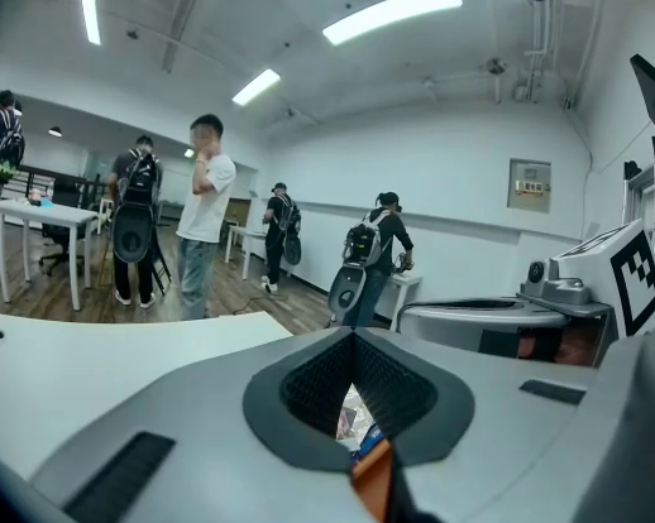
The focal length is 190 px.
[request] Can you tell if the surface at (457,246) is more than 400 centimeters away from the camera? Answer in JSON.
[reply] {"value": false}
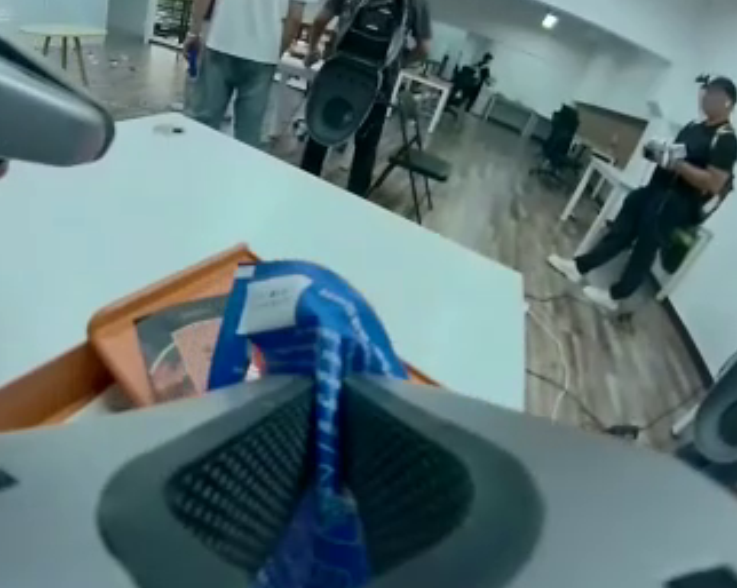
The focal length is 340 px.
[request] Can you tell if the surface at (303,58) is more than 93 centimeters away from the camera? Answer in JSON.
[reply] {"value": true}
